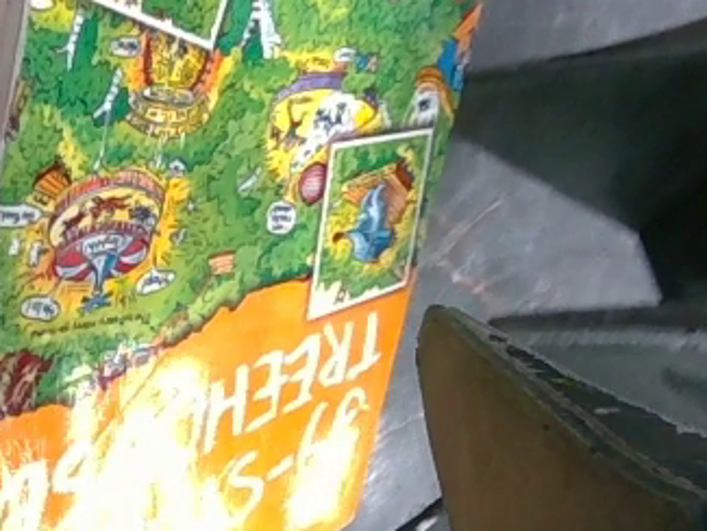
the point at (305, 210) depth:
0.187 m
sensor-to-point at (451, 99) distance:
0.221 m
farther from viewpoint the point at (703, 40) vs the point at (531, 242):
the point at (531, 242)
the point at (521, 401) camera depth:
0.114 m
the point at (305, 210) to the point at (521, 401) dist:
0.083 m
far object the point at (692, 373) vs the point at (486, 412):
the point at (692, 373)
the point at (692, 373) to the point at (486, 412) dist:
0.078 m
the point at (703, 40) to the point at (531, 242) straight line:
0.106 m
